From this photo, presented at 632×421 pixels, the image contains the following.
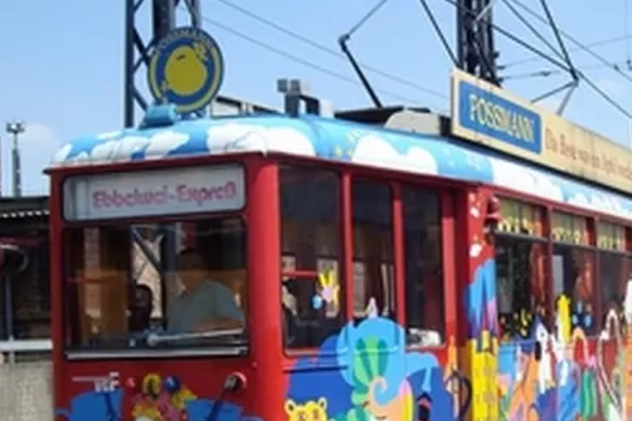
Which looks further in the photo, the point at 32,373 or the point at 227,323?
the point at 32,373

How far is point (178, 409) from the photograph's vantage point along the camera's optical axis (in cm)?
762

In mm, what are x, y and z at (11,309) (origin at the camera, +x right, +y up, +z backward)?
(-4827, -1590, -21054)

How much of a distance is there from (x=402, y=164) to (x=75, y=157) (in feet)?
6.77

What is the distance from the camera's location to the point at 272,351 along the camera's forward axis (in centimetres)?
742

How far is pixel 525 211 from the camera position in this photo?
9881 mm

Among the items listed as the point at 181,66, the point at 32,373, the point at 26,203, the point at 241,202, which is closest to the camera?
the point at 241,202

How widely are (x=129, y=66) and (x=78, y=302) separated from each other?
680cm

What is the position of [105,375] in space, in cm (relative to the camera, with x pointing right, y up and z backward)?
(-127, -100, -793)

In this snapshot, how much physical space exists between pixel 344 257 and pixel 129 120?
271 inches

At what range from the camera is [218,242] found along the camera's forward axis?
7660mm

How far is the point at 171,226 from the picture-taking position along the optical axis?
25.8 feet

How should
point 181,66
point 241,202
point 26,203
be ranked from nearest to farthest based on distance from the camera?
point 241,202, point 181,66, point 26,203

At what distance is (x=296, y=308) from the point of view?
7671 mm

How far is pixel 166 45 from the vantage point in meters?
13.0

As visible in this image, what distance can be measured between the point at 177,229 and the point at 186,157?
17.2 inches

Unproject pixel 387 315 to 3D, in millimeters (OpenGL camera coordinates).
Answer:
(460, -676, -8291)

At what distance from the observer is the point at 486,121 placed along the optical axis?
996cm

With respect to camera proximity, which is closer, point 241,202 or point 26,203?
point 241,202

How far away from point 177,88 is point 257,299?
5678 mm

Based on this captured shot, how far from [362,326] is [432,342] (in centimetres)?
78

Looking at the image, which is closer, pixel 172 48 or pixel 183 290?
pixel 183 290

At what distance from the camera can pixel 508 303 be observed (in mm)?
9462
